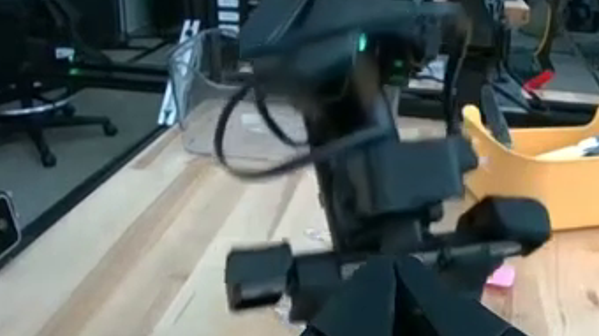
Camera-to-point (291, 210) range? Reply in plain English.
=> Roughly 53.0 cm from the viewpoint.
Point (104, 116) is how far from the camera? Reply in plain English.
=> Somewhere near 319.2 cm.
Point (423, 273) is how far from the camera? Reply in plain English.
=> 9.5 cm.
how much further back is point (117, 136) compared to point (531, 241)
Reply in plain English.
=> The gap is 278.0 cm.
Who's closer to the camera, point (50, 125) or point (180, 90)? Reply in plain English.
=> Point (180, 90) is in front.
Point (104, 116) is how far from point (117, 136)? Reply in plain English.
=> Straight line: 19.1 cm.
